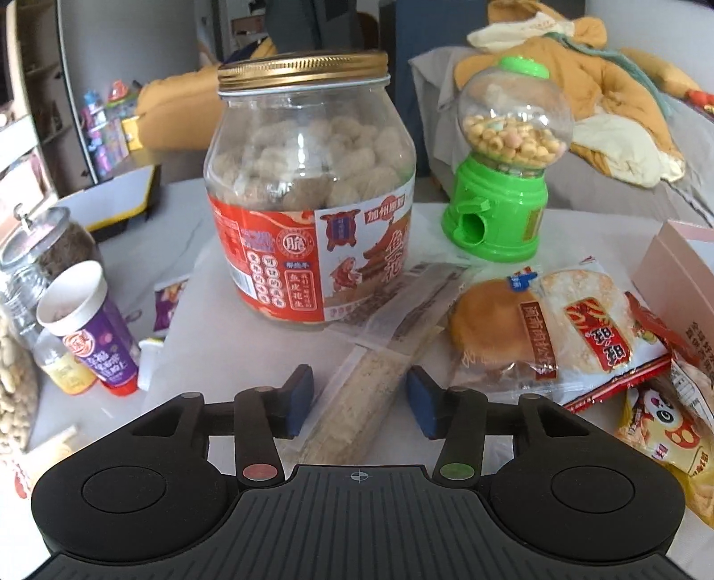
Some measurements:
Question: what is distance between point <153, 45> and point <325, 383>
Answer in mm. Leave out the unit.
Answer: 3923

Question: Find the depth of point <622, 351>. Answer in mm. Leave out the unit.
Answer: 134

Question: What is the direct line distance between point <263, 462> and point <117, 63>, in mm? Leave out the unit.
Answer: 3400

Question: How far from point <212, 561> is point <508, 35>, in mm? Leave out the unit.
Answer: 1231

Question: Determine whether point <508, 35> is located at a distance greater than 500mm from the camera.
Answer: Yep.

